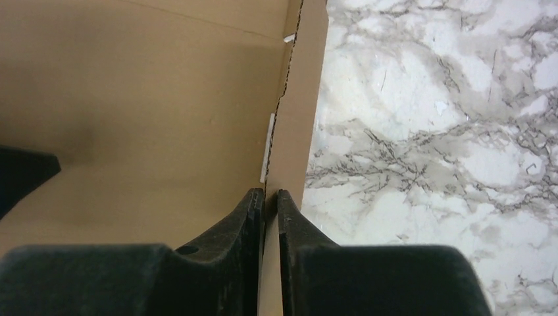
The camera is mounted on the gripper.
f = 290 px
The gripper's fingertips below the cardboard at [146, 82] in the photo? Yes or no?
Yes.

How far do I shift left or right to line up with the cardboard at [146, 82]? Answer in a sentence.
The left/right gap between the gripper fingers and the cardboard at [146, 82] measures 98 millimeters left.

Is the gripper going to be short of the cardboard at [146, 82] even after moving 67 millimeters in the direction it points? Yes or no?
Yes

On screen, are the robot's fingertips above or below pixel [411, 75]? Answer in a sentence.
The robot's fingertips appear below pixel [411, 75] in the picture.

